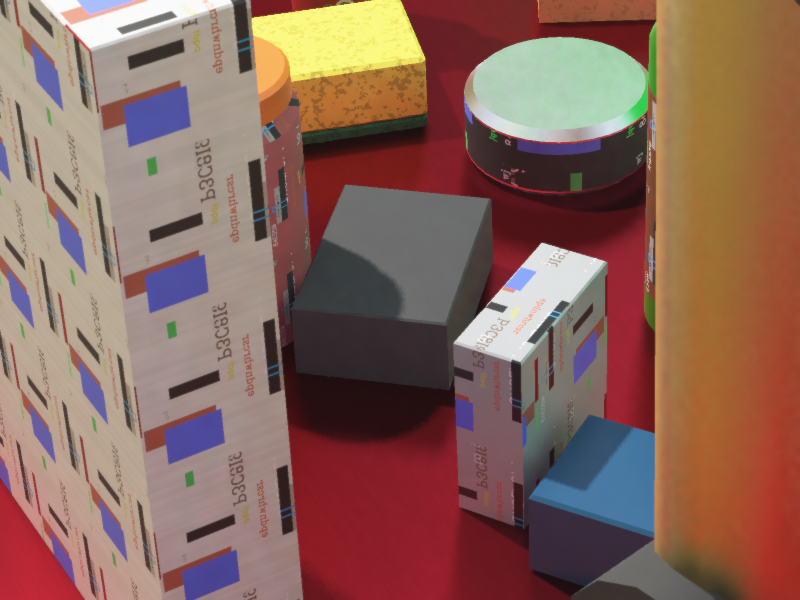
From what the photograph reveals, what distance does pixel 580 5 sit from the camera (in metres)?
1.25

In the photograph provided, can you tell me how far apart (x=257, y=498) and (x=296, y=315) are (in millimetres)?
190

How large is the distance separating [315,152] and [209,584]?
1.177ft

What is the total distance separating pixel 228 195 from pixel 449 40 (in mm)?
490

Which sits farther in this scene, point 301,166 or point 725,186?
point 301,166

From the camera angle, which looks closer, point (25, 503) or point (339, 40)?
point (25, 503)

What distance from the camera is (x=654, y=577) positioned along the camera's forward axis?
748mm

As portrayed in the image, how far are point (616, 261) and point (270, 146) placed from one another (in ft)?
0.60

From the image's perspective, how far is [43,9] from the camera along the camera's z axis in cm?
74.5

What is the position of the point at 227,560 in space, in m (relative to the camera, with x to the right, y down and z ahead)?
(-0.057, 0.086, 0.853)

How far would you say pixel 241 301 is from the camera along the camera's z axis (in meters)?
0.80

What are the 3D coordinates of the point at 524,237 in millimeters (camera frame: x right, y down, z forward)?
(54, -27, 1114)

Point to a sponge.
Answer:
(351, 68)

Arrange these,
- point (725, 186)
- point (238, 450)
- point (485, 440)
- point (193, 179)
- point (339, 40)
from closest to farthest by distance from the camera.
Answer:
point (725, 186)
point (193, 179)
point (238, 450)
point (485, 440)
point (339, 40)

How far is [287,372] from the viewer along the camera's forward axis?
1.05 m

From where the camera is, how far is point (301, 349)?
103.6 cm

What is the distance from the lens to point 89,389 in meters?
0.84

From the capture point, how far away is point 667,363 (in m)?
0.71
